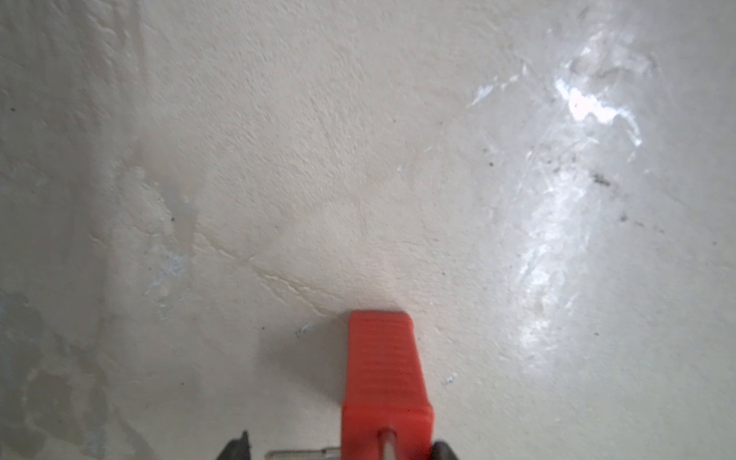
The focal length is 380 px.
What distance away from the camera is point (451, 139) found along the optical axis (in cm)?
11.3

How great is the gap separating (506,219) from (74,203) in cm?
13.3

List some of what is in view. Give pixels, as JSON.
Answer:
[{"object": "red padlock", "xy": [386, 377]}]

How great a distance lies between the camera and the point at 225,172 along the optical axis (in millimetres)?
112

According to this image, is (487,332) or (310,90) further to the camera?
(487,332)

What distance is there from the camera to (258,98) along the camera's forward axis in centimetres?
10.7

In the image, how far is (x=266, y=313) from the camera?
0.411ft

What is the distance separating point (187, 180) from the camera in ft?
0.37

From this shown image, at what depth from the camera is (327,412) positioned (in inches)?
5.40

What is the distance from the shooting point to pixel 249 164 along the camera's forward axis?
11.2 centimetres

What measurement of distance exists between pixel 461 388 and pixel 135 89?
0.14 meters

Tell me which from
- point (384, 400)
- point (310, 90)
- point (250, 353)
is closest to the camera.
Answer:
point (384, 400)

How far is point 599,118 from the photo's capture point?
11.4cm

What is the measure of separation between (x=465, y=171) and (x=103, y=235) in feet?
0.37

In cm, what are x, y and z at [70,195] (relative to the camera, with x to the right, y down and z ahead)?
(-9.1, -1.0, 11.2)

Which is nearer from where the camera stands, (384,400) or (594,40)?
(384,400)

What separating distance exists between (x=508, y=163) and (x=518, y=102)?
0.02 meters

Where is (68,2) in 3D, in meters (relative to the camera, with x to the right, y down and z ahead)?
(-0.080, -0.057, 0.098)
